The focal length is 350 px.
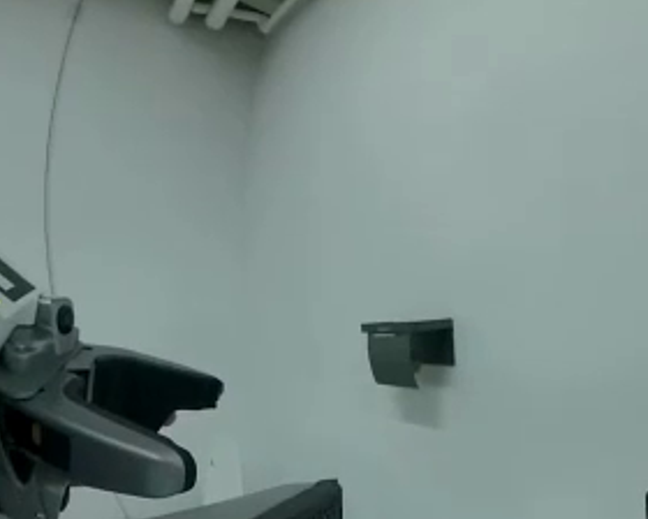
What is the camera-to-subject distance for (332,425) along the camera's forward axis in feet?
3.344

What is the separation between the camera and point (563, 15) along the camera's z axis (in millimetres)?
519

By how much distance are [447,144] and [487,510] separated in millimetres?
788

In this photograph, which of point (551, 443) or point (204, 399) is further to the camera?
point (551, 443)

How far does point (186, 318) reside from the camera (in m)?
1.567

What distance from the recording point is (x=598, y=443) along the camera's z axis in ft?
1.228

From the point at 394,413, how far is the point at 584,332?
0.511m

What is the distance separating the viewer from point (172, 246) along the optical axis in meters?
1.597

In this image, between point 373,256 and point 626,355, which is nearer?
point 626,355

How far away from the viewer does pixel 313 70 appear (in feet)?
4.443

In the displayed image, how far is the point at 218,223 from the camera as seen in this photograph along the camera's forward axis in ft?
5.590

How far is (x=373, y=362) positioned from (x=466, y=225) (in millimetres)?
343

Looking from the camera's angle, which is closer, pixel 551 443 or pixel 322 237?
pixel 551 443

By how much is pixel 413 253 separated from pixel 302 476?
94.2 centimetres

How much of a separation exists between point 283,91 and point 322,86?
35.7 cm

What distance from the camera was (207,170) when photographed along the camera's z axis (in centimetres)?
171.7

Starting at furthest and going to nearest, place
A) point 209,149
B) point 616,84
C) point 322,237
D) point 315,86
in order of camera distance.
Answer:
point 209,149 → point 315,86 → point 322,237 → point 616,84

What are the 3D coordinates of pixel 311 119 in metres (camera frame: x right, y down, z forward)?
(-0.065, -0.489, 1.292)

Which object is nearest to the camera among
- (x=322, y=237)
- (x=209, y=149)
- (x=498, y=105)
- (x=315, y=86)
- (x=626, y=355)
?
(x=626, y=355)

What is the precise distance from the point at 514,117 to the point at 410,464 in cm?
80.2

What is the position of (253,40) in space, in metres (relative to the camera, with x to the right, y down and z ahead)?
(-0.448, -1.148, 1.909)

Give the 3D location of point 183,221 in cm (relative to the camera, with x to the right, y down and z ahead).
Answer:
(-60.5, -16.8, 163.7)

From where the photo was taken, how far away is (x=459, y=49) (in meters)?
0.738
